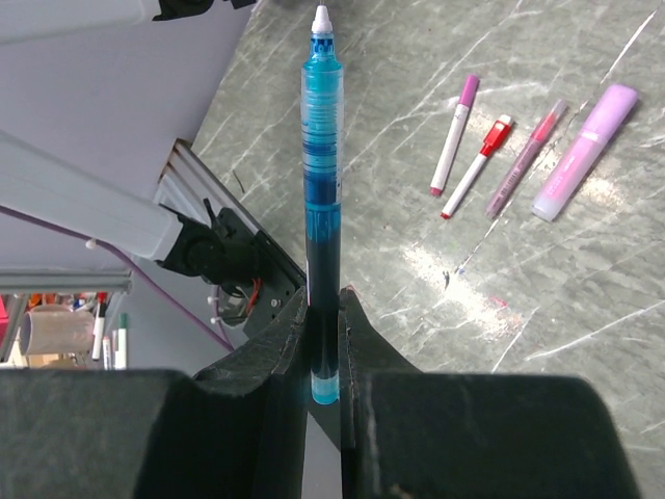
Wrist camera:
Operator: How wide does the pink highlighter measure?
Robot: About 2.4cm across.
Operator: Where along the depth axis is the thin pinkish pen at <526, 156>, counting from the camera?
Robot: The thin pinkish pen at <526, 156> sits about 36.6cm away.
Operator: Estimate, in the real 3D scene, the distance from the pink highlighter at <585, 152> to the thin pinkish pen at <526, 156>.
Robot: ~4.8cm
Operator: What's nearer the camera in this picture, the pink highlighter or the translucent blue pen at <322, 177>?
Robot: The translucent blue pen.
